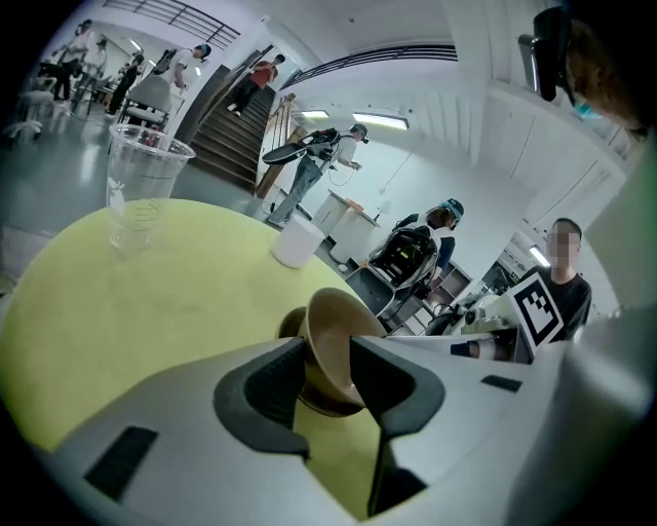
Q1. Give me the depth of the spot at <293, 145>.
a. 1.3 m b. 0.7 m
A1. a

Q2. Tell me the distance from the camera to the spot at <197, 175>.
a. 0.8 m b. 1.4 m c. 2.4 m
A2. b

Q3. What's nearer the camera in this picture, the spot at <362, 190> or the spot at <313, 247>?
a. the spot at <313, 247> b. the spot at <362, 190>
A3. a

Q4. Check: the spot at <363, 254> nearer than 5 m to camera?
a. Yes b. No
A4. a

